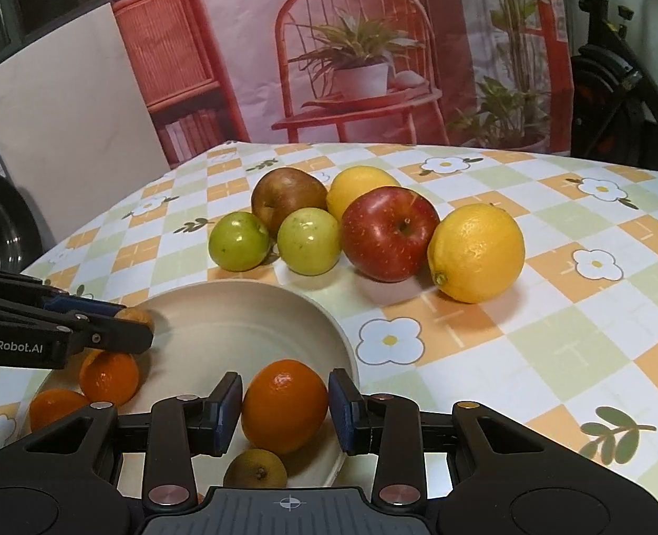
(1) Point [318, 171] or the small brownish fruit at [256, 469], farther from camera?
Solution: Point [318, 171].
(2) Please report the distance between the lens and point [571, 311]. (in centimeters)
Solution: 20.5 centimeters.
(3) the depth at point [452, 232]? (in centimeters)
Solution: 21.0 centimeters.
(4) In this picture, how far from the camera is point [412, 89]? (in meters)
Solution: 0.938 meters.
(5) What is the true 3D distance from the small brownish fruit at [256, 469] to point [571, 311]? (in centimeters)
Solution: 19.6 centimeters.
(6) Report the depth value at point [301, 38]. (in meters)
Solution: 0.819 meters.
